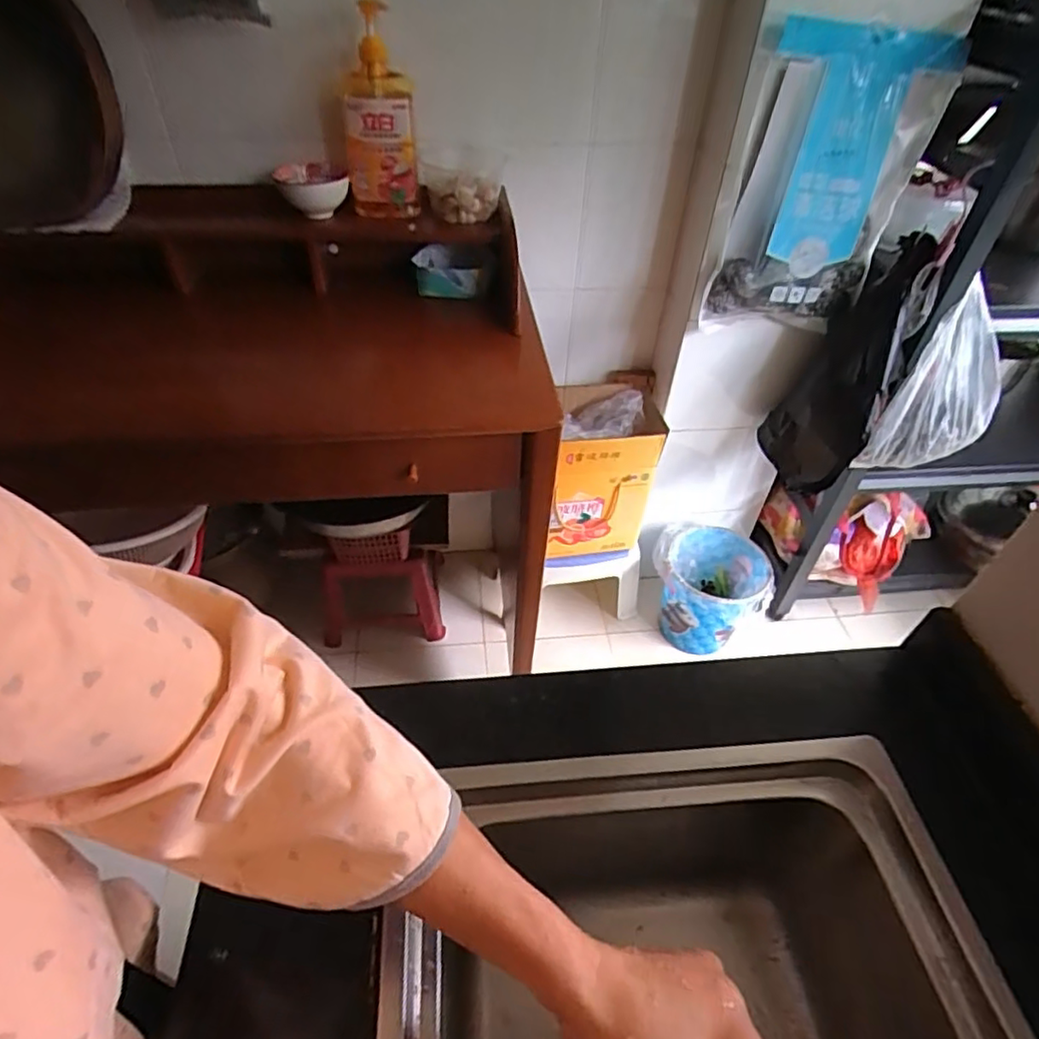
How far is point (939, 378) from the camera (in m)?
0.935
